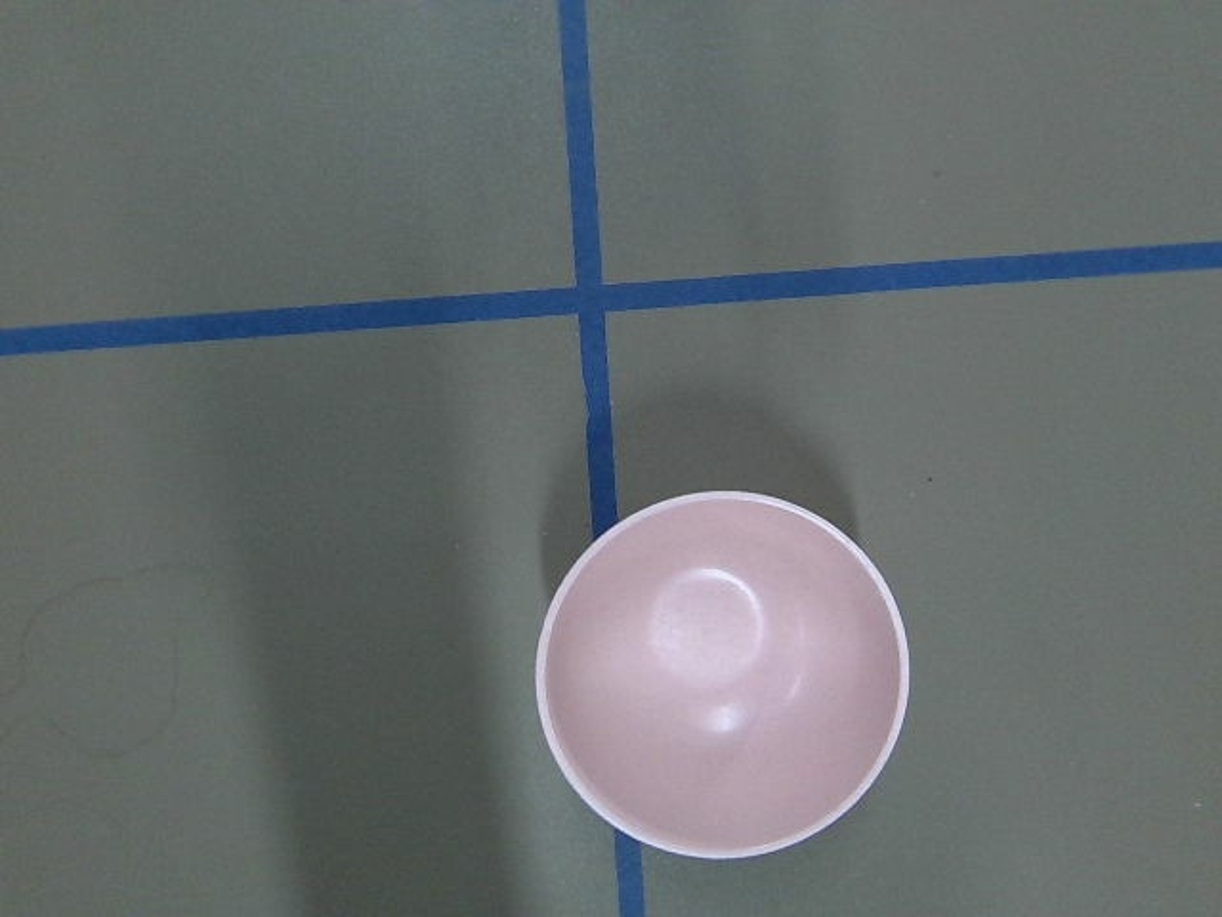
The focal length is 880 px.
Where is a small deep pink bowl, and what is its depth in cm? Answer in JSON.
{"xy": [720, 671], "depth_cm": 34.2}
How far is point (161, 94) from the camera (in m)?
0.332
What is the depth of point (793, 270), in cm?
34.1
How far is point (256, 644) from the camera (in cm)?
34.6
